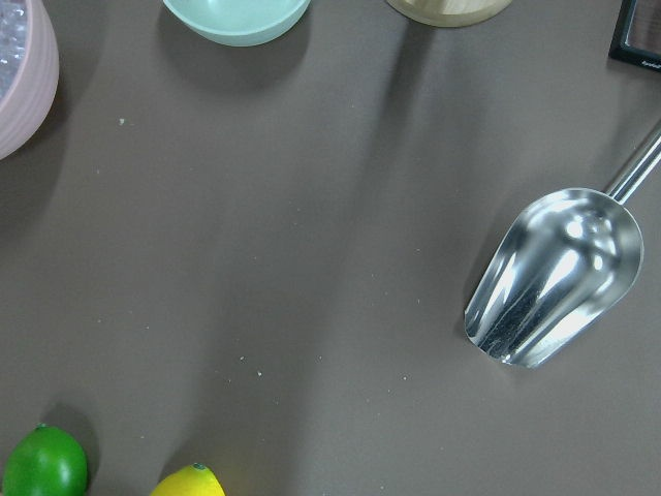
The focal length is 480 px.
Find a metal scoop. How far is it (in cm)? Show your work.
Location: (568, 258)
Edges: (539, 199), (621, 298)
Size in the image = sqrt((621 - 539)^2 + (298 - 199)^2) = 129 px
Real size: about 9.5 cm
Distance = focal length * real size / size in the image = 480 * 9.5 / 129 = 35.3 cm
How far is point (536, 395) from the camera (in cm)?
38.2
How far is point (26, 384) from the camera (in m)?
0.391
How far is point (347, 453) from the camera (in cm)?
38.0
